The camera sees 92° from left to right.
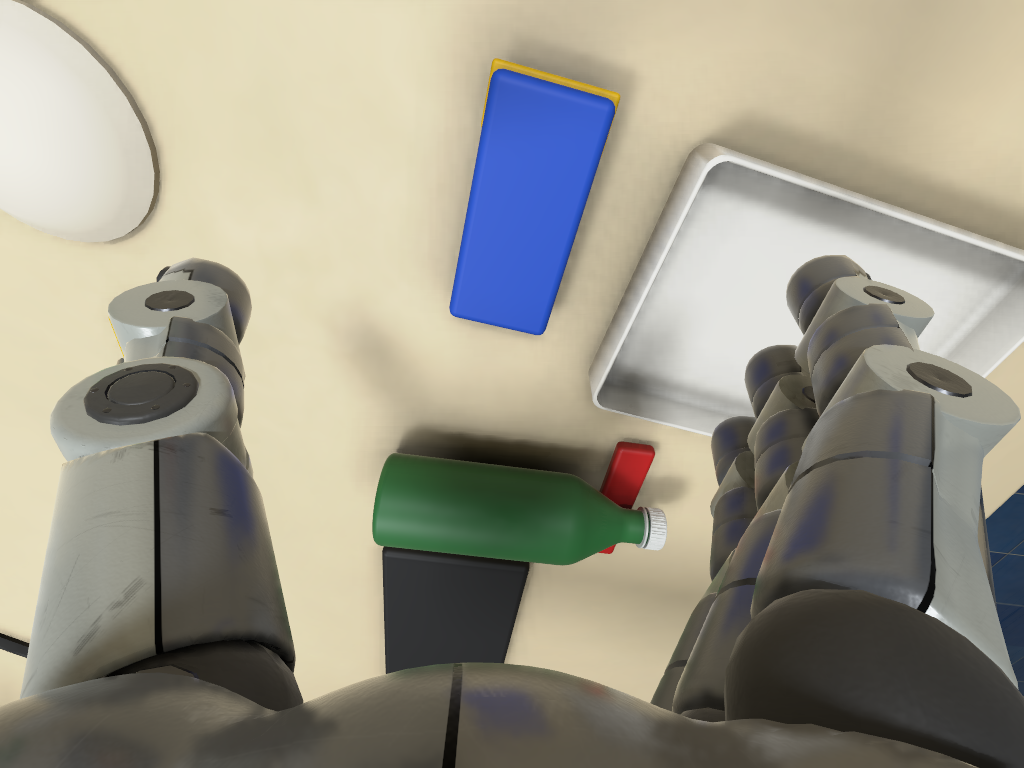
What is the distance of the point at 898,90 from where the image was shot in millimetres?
243

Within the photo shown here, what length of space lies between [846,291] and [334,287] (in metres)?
0.28

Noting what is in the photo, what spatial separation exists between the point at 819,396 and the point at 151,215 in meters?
0.35

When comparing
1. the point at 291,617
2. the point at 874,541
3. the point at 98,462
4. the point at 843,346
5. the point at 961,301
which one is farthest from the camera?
the point at 291,617

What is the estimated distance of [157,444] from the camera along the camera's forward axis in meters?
0.08

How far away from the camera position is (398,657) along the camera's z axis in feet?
1.87

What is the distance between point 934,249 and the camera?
0.936ft

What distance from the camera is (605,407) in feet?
1.05

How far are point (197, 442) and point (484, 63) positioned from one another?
0.763 ft

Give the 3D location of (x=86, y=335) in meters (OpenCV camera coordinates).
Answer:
(-0.296, -0.034, 0.343)

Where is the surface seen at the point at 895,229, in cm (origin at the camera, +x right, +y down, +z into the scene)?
(21.7, -8.8, 27.9)

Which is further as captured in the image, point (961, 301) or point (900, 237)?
point (961, 301)

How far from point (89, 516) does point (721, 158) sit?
0.26m

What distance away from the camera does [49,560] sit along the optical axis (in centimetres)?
7.1

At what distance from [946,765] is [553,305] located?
0.881ft

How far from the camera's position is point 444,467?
36.7 centimetres

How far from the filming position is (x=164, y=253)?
306mm

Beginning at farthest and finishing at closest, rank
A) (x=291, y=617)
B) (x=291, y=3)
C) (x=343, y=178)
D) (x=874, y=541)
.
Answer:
1. (x=291, y=617)
2. (x=343, y=178)
3. (x=291, y=3)
4. (x=874, y=541)

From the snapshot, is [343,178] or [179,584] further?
[343,178]

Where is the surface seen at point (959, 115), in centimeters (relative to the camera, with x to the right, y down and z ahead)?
(22.5, -13.5, 24.8)

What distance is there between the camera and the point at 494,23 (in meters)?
0.23

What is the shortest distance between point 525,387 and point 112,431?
283 mm
